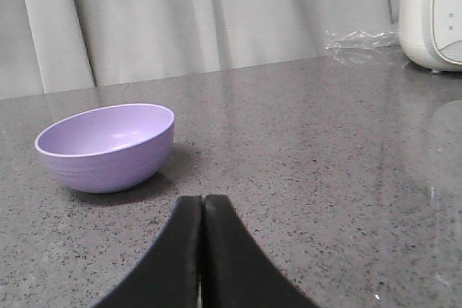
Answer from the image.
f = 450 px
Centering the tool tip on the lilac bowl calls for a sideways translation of 69 millimetres to the left.
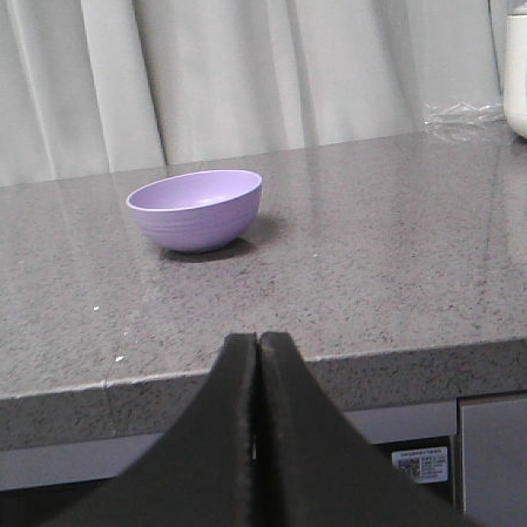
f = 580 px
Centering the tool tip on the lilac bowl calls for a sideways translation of 51 millimetres to the left.
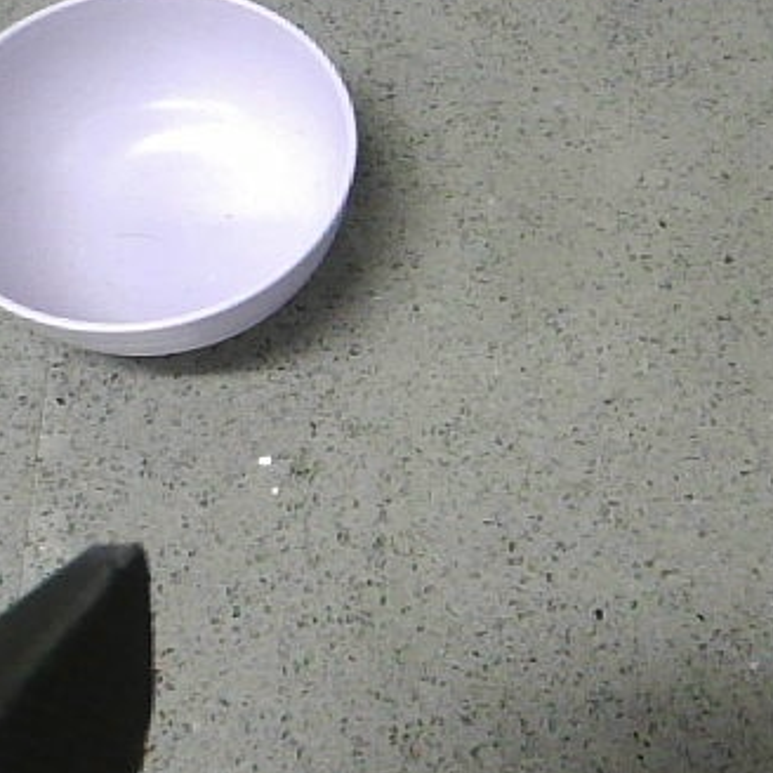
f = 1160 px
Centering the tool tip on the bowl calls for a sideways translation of 117 millimetres to the left.
